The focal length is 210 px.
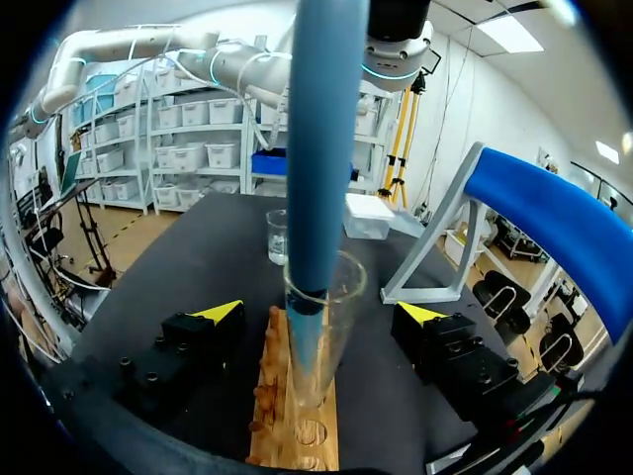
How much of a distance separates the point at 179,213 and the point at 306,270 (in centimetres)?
247.5

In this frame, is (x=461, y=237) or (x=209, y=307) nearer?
(x=209, y=307)

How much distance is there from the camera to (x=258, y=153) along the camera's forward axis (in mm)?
1809

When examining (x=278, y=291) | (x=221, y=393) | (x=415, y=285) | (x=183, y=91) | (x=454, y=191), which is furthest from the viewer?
(x=183, y=91)

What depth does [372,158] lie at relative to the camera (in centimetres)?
206.4

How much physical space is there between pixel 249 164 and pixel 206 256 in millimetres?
1513

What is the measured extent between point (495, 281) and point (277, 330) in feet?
3.507

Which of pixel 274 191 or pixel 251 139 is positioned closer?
pixel 251 139

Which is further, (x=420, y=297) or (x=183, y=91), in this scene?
(x=183, y=91)

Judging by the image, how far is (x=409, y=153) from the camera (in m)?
2.122

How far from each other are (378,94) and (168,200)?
225.2cm

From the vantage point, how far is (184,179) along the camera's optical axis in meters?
1.931

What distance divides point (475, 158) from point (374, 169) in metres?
2.005

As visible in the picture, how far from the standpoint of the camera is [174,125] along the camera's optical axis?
1.477 meters

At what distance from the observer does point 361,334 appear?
0.840 feet

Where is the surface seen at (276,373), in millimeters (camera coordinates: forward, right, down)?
(178, -46, 149)

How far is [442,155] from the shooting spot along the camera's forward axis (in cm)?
212.0

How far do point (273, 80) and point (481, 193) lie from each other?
0.302 metres

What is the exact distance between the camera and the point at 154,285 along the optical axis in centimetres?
25.9

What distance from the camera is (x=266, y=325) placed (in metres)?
0.252

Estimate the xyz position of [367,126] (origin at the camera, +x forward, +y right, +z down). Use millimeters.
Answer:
(1492, 373, -839)

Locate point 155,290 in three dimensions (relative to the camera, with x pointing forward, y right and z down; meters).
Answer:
(0.251, -0.268, 0.096)

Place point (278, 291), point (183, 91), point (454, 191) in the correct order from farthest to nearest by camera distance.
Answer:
point (183, 91)
point (278, 291)
point (454, 191)
